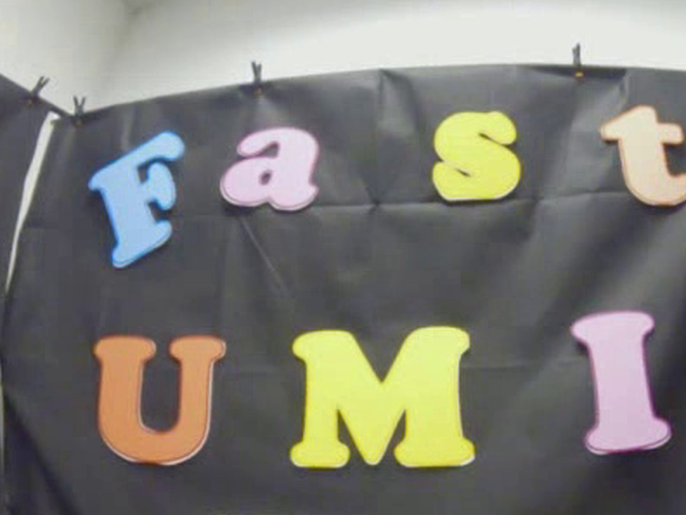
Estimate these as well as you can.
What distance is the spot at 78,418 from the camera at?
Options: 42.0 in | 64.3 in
42.0 in
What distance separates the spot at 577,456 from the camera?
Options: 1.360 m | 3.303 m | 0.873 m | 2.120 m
0.873 m
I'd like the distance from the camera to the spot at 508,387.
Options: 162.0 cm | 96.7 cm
96.7 cm
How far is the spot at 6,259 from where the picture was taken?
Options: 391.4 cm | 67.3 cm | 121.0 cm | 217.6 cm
121.0 cm
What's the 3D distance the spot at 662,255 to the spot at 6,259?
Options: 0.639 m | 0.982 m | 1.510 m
1.510 m
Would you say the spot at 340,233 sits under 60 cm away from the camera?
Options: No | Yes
No
